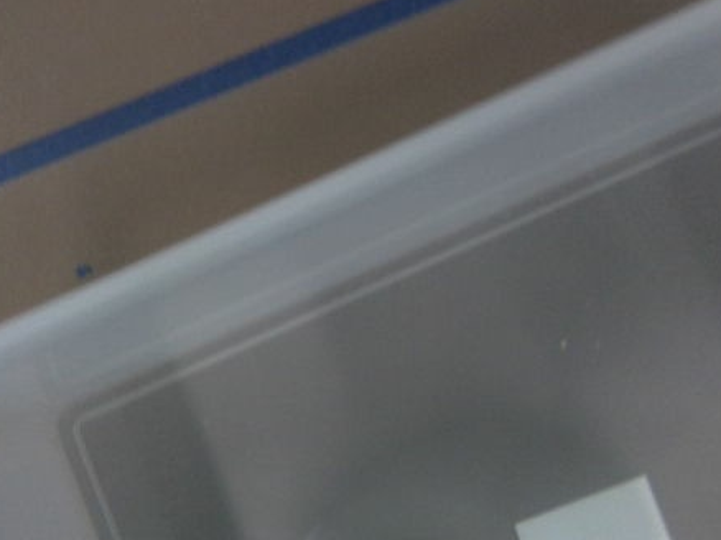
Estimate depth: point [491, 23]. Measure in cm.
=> 27.0 centimetres.
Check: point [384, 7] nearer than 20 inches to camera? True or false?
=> True.
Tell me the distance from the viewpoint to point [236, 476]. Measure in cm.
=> 24.9 centimetres.
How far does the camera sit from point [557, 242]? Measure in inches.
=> 10.2 inches.
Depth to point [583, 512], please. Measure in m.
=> 0.250 metres.
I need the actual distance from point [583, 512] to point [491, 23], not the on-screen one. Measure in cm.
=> 16.6 centimetres.
